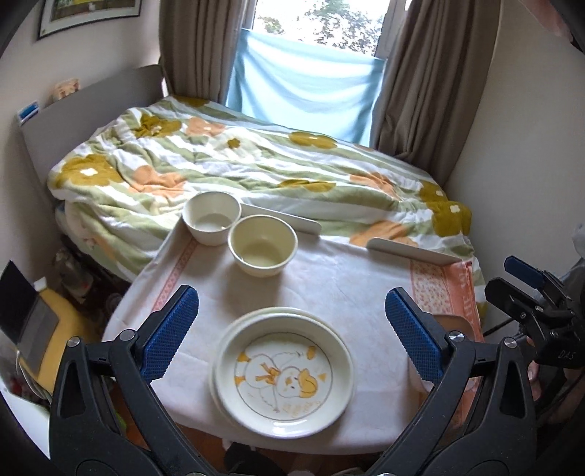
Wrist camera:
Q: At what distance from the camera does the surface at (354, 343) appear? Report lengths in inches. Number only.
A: 12.4
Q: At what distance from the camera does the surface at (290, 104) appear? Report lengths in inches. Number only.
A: 54.5
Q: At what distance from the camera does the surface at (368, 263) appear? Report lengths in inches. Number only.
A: 17.3
